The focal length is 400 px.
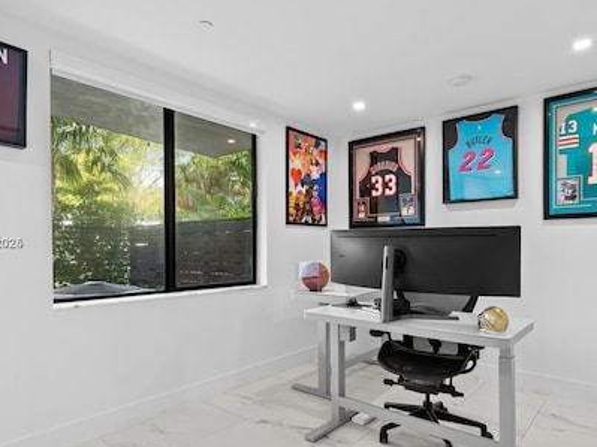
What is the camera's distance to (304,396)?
10.2 ft

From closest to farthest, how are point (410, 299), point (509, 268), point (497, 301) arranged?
point (509, 268) → point (410, 299) → point (497, 301)

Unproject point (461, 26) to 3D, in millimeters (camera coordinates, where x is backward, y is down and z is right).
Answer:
(-2330, -1130, 944)

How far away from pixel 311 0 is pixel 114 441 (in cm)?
281

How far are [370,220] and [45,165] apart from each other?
2980 mm

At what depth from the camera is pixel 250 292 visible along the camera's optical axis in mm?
3571

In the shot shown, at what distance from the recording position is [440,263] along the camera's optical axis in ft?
7.19

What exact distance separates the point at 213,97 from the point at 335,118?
1276 mm

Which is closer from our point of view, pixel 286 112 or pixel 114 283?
pixel 114 283

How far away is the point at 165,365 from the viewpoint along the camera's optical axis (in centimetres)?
289

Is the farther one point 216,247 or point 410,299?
point 216,247

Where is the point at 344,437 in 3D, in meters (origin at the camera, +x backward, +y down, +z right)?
(-2.46, 1.37, 0.30)

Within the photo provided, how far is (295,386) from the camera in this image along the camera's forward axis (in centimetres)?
328

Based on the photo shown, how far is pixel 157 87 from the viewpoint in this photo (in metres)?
2.96

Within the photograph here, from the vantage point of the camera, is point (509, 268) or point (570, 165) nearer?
point (509, 268)

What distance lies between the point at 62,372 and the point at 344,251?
1901mm

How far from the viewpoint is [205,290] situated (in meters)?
3.26

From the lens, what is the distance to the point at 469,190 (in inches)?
142

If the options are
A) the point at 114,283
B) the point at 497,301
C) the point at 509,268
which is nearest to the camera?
the point at 509,268

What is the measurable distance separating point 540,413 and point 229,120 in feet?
10.9

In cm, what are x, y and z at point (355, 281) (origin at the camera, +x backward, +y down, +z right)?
(-260, 39, 38)

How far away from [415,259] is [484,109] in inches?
80.1

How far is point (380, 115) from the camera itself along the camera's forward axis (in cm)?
393
